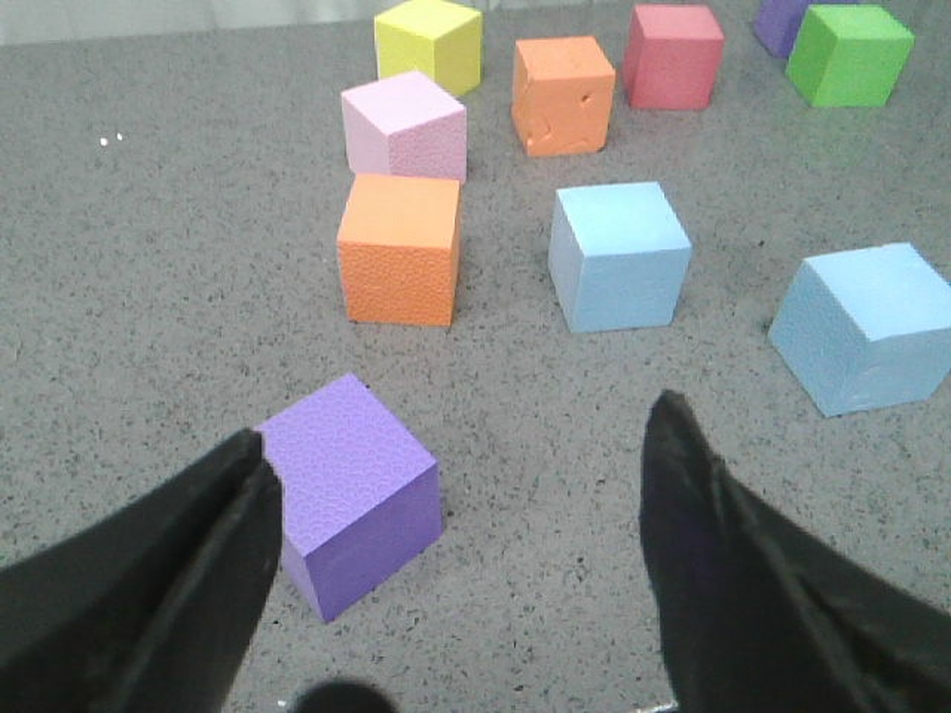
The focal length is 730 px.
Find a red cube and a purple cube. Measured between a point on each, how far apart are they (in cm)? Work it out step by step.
Red cube: at (675, 45), depth ≈ 54.8 cm
Purple cube: at (361, 482), depth ≈ 27.2 cm
Difference across the image ≈ 32.8 cm
Depth difference = 54.8 - 27.2 = 27.6 cm
Total distance = √(difference across the image² + depth difference²) = √(32.8² + 27.6²) = 42.9 cm
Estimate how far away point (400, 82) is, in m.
0.487
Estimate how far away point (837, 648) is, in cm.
6.9
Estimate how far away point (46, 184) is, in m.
0.497
